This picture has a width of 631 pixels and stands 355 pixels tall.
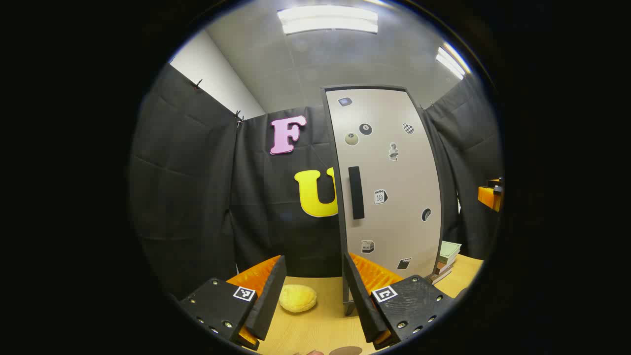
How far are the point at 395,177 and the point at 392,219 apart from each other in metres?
0.149

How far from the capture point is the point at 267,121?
1236 mm

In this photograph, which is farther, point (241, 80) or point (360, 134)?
point (241, 80)

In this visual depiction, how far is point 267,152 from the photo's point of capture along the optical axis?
1.140m

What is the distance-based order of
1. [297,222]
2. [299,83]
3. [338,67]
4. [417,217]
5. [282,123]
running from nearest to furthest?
[417,217] < [297,222] < [282,123] < [338,67] < [299,83]

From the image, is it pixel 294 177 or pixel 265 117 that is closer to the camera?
pixel 294 177

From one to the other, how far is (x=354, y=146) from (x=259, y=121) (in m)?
1.110

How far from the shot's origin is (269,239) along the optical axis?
95.2 centimetres

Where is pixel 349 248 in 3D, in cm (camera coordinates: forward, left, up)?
(42.3, -10.3, -23.6)

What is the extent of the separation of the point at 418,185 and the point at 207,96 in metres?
1.585

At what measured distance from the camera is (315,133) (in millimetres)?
1123

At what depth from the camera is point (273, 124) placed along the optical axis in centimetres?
120.3

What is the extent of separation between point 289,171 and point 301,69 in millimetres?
2130

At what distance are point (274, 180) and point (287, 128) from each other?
0.479 m

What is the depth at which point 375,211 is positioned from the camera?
1.425 feet

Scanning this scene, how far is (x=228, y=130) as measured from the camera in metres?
1.227

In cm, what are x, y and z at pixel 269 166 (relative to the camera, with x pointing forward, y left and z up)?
(109.9, 33.1, 10.5)

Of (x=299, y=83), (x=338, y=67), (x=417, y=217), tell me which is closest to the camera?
(x=417, y=217)

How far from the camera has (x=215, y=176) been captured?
100.9cm

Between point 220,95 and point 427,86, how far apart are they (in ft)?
11.295

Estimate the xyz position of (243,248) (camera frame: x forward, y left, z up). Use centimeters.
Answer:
(96.2, 52.2, -57.0)

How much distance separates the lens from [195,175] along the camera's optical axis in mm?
830

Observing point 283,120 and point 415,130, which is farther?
point 283,120
